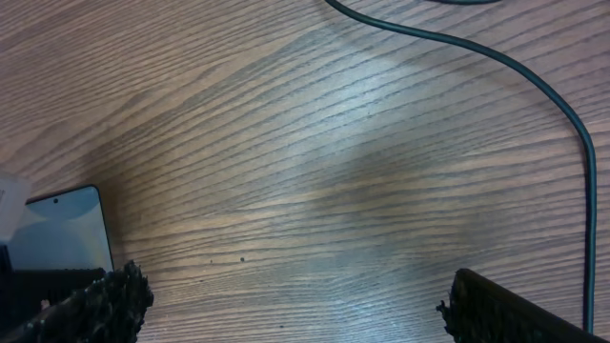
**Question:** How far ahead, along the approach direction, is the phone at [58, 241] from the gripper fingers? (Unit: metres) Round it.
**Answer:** ~0.13 m

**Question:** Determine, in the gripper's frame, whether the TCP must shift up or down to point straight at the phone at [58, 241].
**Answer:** Down

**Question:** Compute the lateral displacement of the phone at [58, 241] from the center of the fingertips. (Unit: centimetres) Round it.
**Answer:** Left by 20 cm

